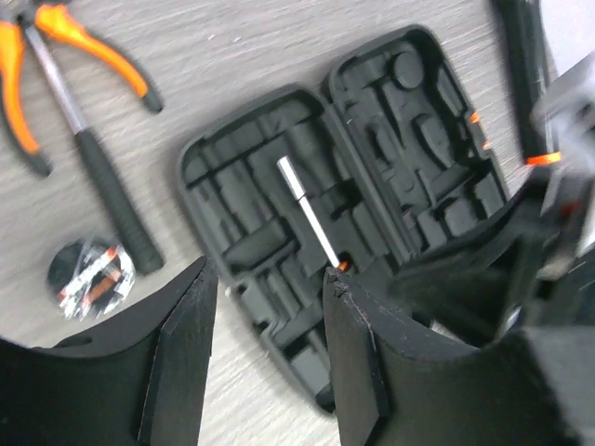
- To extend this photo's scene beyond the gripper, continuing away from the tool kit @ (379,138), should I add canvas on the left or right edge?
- Left
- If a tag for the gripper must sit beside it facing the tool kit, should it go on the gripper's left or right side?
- Right
